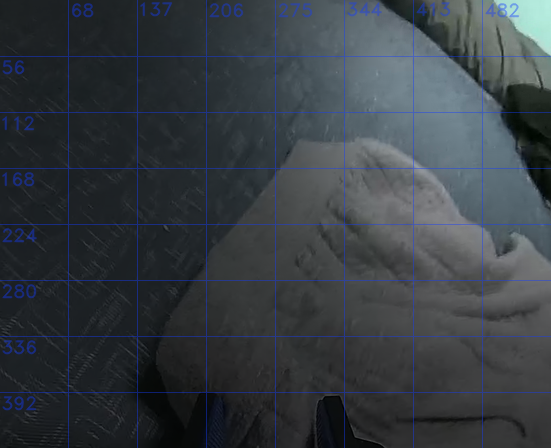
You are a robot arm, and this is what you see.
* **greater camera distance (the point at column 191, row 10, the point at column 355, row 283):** the point at column 191, row 10
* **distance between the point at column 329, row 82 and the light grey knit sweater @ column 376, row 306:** 25.8 cm
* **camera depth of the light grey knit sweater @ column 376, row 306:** 22.9 cm
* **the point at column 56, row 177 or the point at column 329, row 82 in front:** the point at column 56, row 177
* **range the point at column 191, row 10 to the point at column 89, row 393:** 34.6 cm
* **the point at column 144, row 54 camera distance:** 27.9 cm
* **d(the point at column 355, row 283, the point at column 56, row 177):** 17.9 cm
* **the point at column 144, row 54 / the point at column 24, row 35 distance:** 9.1 cm
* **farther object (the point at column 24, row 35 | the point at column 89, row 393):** the point at column 24, row 35
